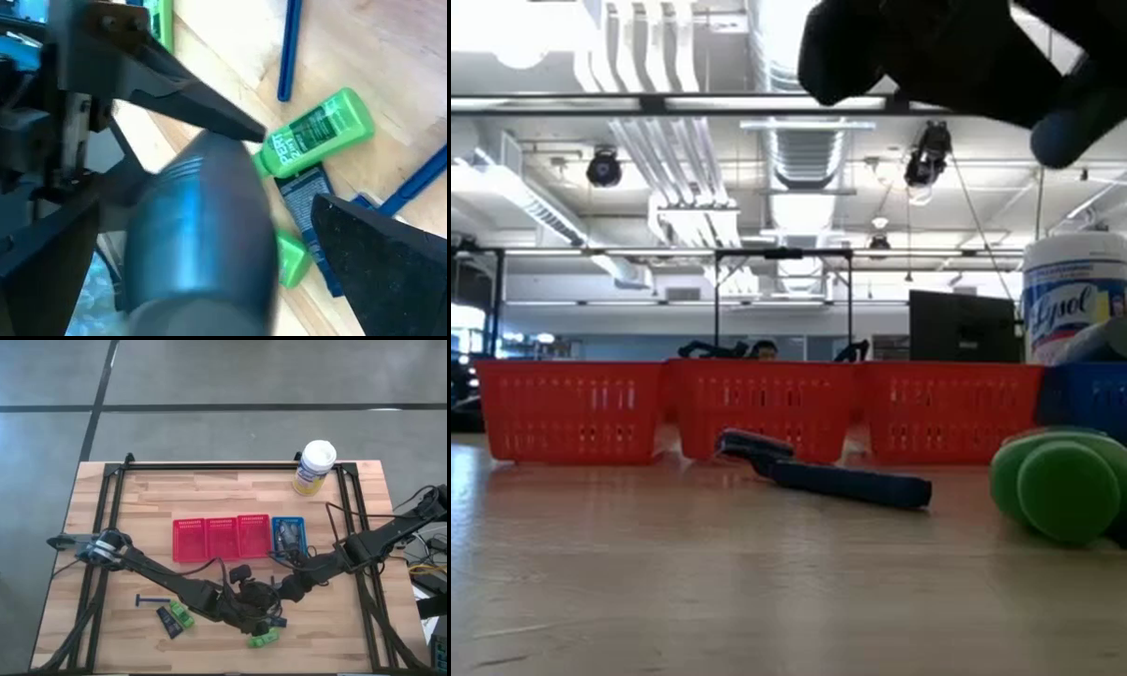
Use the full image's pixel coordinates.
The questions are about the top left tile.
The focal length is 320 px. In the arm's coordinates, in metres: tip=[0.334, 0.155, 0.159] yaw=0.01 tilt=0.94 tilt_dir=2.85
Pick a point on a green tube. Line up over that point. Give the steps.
Green tube: at (316, 134)
Spot straight below the gripper: (398, 168)
Gap right in the image ≈ -0.043 m
Gap up in the image ≈ 0.021 m
Image right, in the arm's axes = (cos(yaw), sin(yaw)) = (cos(0.01), sin(0.01)) = (1.000, 0.010)
Image up, in the arm's axes = (-sin(yaw), cos(yaw)) = (-0.010, 1.000)
Move = gap right × image right + gap up × image up = -0.043 × (1.000, 0.010) + 0.021 × (-0.010, 1.000) = (-0.043, 0.021) m
Goal = tip + move = (0.334, 0.155) + (-0.043, 0.021) = (0.291, 0.176) m
Length of the move = √((-0.043)² + 0.021²) = 0.048 m
Lined up before moving (within 0.02 m)? 0.048 ≥ 0.02, so no
